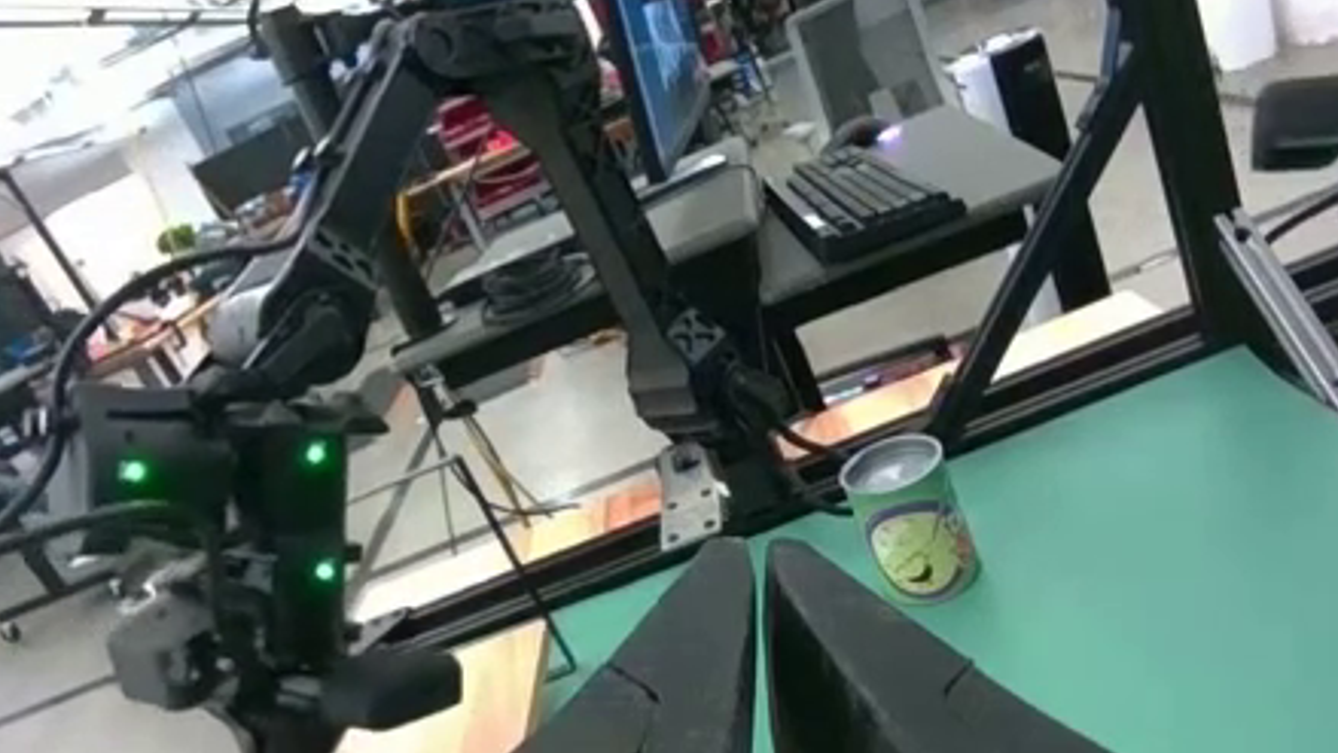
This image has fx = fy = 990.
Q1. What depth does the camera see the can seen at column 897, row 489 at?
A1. 57.2 centimetres

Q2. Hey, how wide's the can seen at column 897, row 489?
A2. 5.9 centimetres

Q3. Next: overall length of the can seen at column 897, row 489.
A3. 10.1 centimetres

